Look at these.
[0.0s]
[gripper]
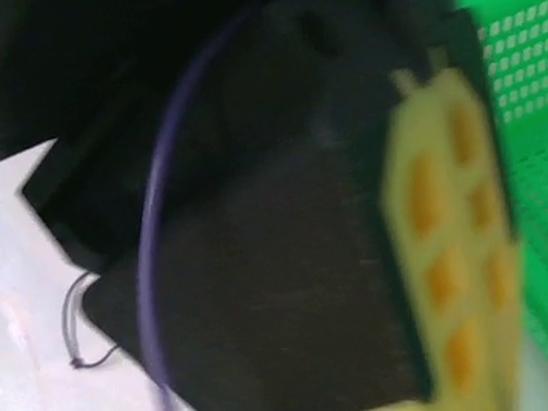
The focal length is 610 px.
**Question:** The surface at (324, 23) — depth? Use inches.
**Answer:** 2.8

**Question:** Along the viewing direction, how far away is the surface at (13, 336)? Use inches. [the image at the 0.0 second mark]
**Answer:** 14.0

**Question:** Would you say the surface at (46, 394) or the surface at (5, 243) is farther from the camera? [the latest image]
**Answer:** surface at (5, 243)

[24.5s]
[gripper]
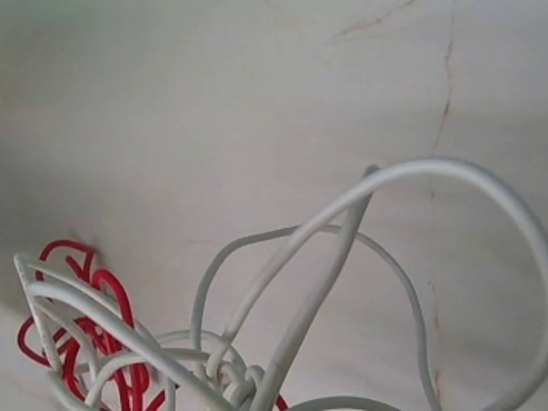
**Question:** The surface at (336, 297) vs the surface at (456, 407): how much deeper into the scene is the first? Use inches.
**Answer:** 1.0

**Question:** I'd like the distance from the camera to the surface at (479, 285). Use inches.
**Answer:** 6.2

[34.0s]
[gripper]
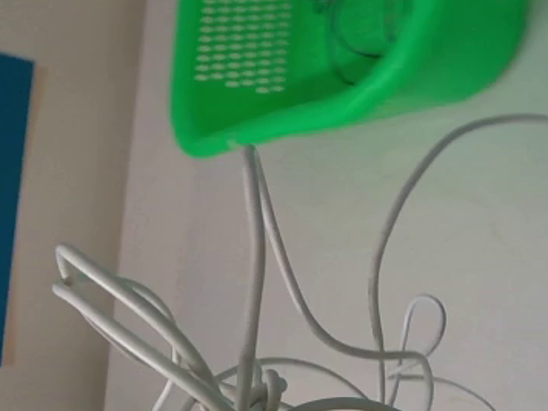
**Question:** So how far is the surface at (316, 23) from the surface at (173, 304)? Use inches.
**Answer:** 12.7

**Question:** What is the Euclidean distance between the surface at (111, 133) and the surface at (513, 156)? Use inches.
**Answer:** 26.2

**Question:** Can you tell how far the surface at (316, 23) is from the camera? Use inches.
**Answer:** 18.7

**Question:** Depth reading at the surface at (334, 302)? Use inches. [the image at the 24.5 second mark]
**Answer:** 7.2

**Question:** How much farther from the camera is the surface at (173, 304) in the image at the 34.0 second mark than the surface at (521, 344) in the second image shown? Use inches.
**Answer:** 19.2

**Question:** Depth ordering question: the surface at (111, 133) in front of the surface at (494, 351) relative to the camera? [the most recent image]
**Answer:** no

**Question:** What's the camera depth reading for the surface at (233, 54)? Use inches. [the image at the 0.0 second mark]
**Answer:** 2.8

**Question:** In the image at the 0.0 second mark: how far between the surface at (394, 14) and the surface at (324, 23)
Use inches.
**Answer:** 0.6

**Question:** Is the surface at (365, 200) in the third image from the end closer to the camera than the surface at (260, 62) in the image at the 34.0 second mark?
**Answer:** yes

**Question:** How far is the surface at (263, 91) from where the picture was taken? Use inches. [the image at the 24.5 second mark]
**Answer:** 8.3

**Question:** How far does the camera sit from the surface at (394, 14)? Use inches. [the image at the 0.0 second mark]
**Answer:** 3.2

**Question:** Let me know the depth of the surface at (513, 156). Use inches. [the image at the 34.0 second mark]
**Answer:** 12.3

